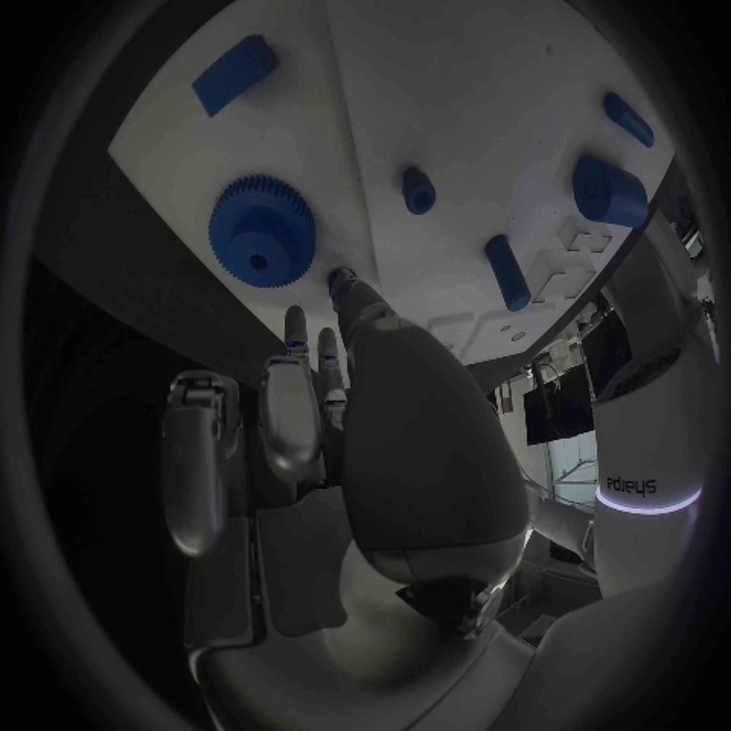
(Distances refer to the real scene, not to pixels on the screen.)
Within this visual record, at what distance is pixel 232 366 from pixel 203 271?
15.9 centimetres

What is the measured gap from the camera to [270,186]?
0.076 m

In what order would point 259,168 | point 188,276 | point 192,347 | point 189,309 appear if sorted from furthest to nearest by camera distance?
point 192,347 → point 189,309 → point 188,276 → point 259,168

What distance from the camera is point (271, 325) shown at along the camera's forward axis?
0.183 meters

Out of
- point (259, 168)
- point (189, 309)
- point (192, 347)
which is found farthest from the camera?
point (192, 347)

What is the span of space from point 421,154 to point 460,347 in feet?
0.789

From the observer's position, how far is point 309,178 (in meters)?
0.083

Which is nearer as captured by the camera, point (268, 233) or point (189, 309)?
point (268, 233)

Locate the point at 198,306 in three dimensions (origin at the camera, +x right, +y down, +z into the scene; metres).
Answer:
(-0.148, -0.043, 0.149)

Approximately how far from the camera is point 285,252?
0.095 metres

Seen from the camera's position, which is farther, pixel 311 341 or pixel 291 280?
pixel 311 341

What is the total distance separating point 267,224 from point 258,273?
2.7 cm

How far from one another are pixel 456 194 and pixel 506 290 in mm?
52

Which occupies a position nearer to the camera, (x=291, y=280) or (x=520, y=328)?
(x=291, y=280)

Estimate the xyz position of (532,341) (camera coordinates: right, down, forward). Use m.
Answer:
(0.303, -0.033, 0.287)

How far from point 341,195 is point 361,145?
0.105ft

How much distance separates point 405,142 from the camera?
62 millimetres

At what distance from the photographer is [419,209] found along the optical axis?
7.4 centimetres

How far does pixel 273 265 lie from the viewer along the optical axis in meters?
0.101

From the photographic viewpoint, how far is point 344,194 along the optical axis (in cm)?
9.3

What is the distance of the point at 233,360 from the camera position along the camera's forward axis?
0.242 m

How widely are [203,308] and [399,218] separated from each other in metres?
0.176

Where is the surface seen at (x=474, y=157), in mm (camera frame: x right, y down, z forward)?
(50, -74, 64)
